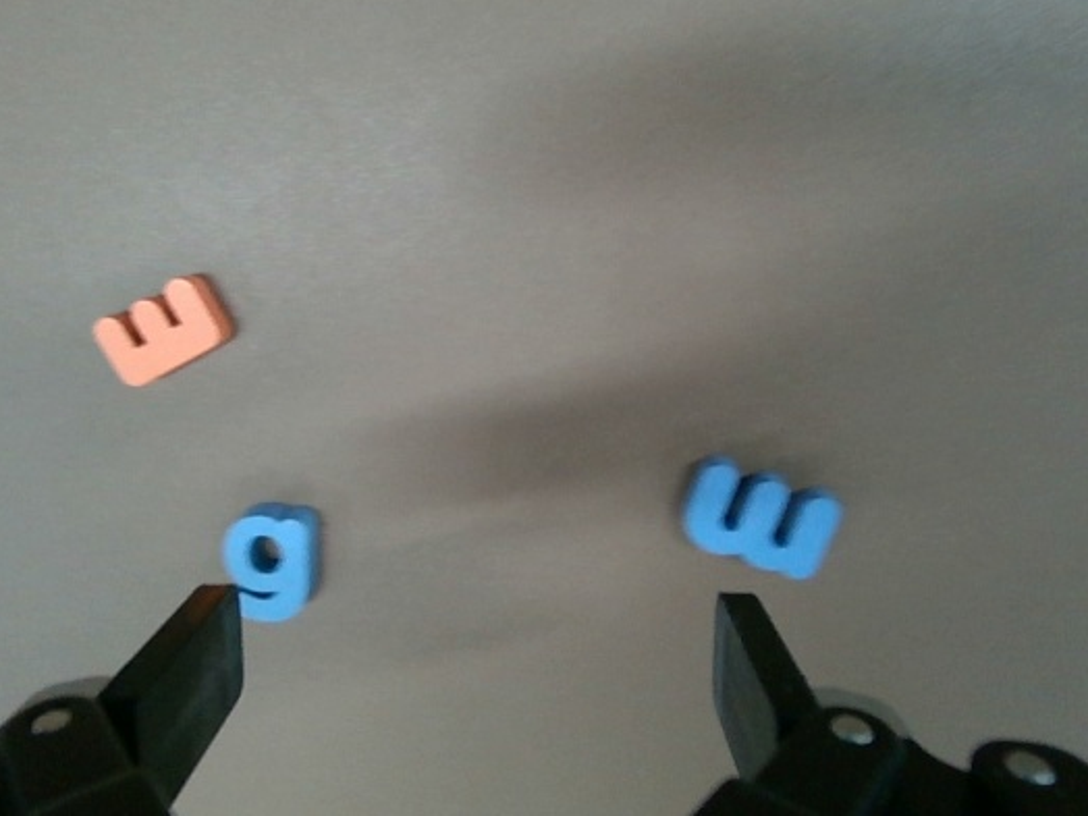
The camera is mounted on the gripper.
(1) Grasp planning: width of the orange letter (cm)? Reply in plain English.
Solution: 1.9 centimetres, roughly.
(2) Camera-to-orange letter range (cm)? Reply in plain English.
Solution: I'd estimate 21.3 centimetres.
